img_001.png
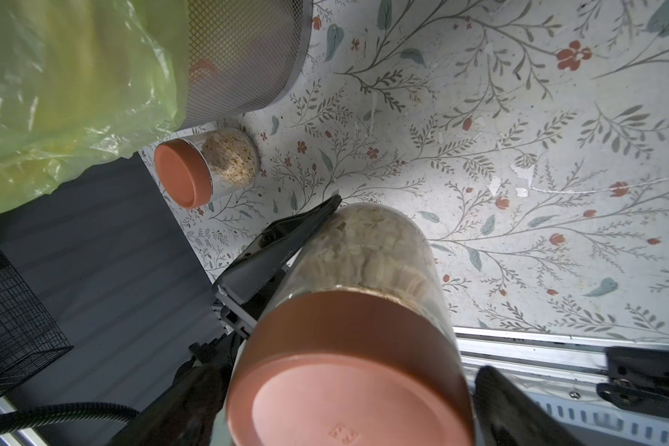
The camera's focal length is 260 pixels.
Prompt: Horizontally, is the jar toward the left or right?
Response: left

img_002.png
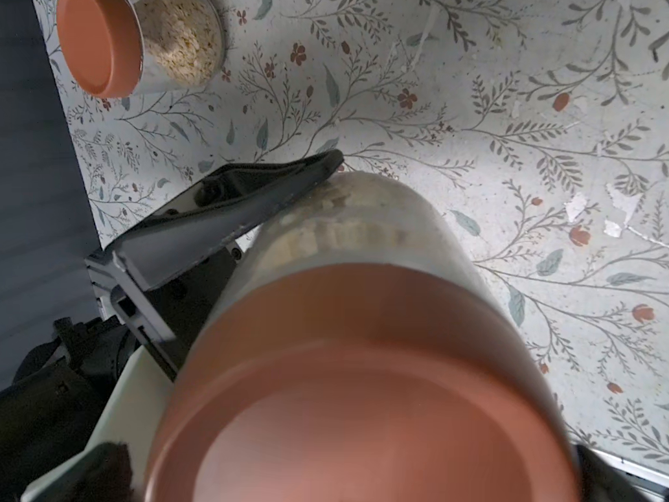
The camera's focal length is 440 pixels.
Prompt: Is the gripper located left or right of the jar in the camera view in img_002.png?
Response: right

